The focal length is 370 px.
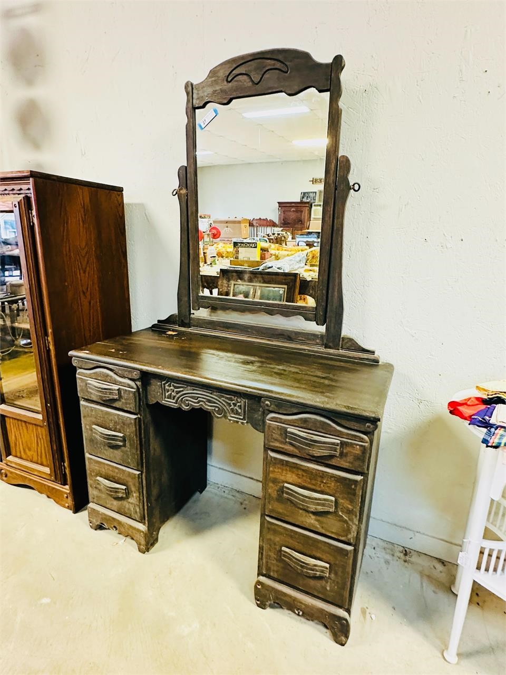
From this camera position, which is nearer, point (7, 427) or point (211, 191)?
point (211, 191)

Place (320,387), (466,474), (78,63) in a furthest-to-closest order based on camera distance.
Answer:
(78,63) > (466,474) > (320,387)

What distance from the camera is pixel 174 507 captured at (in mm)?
1752

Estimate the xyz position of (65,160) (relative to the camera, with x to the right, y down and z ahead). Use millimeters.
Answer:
(-1007, -951, 1995)

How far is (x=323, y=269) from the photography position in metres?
1.44

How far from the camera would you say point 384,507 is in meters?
1.65

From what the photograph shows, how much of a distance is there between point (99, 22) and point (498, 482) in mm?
2464

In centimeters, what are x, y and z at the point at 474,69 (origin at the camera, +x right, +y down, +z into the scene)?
(71, -86, 119)

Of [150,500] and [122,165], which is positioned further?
[122,165]

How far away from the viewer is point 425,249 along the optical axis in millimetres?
1356

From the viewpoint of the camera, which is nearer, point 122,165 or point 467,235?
point 467,235

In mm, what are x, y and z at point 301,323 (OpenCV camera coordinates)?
(207, -60, 1592)

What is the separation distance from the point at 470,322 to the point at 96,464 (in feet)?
5.17

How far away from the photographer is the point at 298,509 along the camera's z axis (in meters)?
1.18

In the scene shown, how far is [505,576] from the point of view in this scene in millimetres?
1164

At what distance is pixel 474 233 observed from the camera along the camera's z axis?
1.28 metres

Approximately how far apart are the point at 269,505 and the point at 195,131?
4.82 ft

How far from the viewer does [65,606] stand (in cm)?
132

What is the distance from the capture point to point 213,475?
2014mm

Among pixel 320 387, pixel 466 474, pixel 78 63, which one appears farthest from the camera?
pixel 78 63

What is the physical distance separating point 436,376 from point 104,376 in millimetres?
1279

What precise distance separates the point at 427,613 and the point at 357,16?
2138mm

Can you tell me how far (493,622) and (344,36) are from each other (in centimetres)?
215
